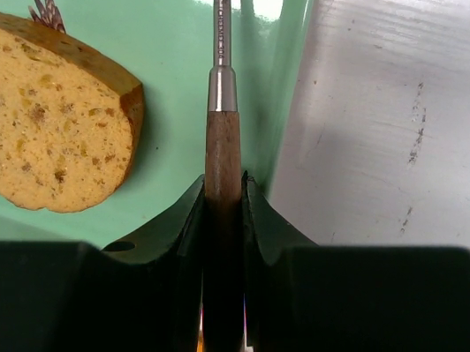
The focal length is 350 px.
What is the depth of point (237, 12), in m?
0.134
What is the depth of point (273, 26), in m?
0.132
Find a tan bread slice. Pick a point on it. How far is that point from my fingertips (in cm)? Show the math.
Where the fingertips would meet: pixel (226, 184), depth: about 14.9 cm
Tan bread slice: pixel (51, 111), depth: about 14.0 cm
Forward = object depth - fingertip depth = 14.0 - 14.9 = -0.9 cm
Right of the fingertips: about -7.1 cm
Down from the fingertips: about -3.0 cm
Total distance = sqrt(forward^2 + right^2 + down^2) = sqrt((-0.9)^2 + (-7.1)^2 + (-3.0)^2) = 7.8 cm
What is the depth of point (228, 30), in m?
0.118
